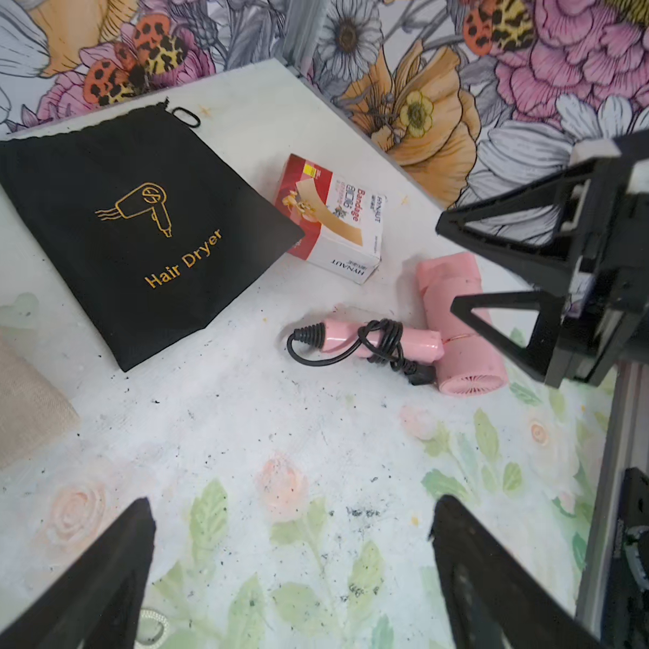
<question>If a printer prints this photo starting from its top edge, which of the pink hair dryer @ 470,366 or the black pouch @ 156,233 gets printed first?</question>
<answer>the black pouch</answer>
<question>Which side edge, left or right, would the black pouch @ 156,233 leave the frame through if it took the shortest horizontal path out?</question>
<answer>left</answer>
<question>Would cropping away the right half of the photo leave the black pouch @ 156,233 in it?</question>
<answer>yes</answer>
